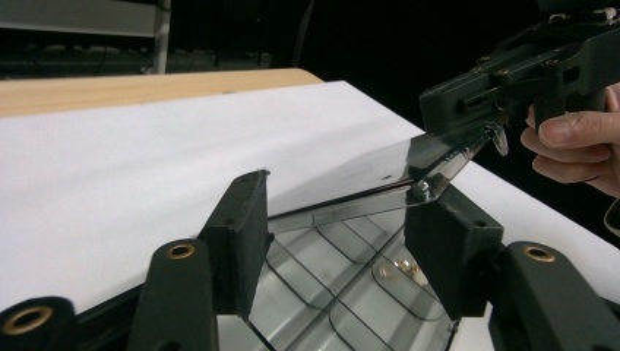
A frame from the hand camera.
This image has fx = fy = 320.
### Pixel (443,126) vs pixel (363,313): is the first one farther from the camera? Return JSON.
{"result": false}

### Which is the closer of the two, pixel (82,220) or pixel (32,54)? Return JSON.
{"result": "pixel (82,220)"}

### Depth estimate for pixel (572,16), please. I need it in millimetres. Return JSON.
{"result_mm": 196}

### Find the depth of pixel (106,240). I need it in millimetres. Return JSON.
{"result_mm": 195}

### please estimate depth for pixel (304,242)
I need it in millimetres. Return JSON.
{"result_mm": 247}

